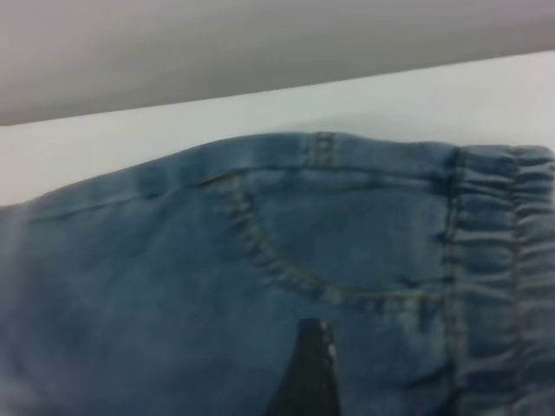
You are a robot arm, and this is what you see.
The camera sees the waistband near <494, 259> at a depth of 0.269 m.
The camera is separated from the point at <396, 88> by 0.341 m.
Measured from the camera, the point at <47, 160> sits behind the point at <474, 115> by 0.136 m.
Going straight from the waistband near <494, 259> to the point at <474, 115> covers 0.091 m.
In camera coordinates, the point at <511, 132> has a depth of 0.298 m.
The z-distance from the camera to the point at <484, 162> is 0.288 m.
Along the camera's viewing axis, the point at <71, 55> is 0.423 m out.
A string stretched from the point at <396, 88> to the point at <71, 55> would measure 0.257 m.
